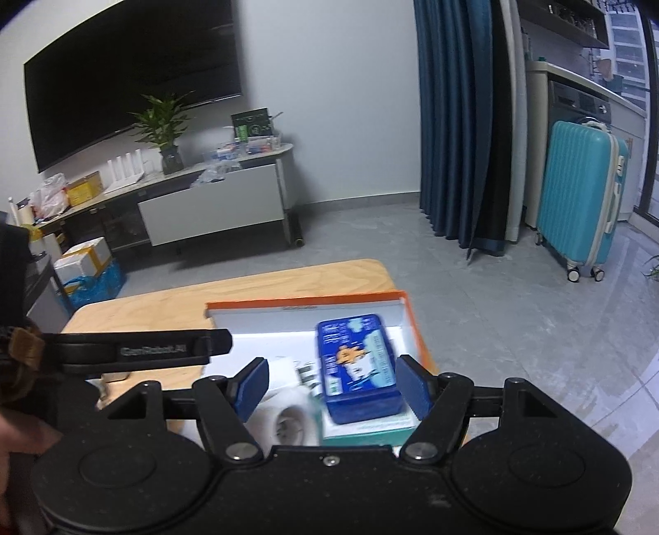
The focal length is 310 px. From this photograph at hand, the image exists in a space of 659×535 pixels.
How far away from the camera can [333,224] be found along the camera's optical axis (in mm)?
1495

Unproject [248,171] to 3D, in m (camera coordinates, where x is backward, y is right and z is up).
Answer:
(-1.020, -0.300, 0.426)

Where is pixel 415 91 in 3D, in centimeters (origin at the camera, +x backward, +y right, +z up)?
(-125.2, 41.2, 98.5)

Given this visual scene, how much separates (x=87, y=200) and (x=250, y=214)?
0.936 m

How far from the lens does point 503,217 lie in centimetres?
102.9

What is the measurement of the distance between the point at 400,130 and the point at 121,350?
1.583 m

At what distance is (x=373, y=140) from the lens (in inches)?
55.43

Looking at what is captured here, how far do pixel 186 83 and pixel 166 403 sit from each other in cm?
151.3

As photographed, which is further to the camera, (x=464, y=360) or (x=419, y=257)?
(x=419, y=257)

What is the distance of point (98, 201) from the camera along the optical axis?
105.2 cm

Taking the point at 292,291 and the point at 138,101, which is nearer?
the point at 292,291

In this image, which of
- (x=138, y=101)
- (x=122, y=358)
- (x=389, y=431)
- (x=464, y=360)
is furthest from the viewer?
(x=138, y=101)

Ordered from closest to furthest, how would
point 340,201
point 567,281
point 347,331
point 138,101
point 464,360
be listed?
1. point 347,331
2. point 464,360
3. point 567,281
4. point 138,101
5. point 340,201

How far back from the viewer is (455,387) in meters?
0.085

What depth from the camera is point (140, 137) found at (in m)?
1.171

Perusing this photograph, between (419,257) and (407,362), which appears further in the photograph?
(419,257)

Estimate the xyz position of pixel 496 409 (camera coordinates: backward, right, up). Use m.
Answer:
(-0.081, 0.052, -0.038)

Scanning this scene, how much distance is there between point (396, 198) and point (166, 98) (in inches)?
51.00

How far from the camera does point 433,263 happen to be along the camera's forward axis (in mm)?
1128

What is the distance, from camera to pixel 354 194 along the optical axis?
158.7 centimetres

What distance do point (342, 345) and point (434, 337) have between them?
65.3 cm

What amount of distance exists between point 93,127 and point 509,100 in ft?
6.087

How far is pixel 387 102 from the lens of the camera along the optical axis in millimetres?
1288
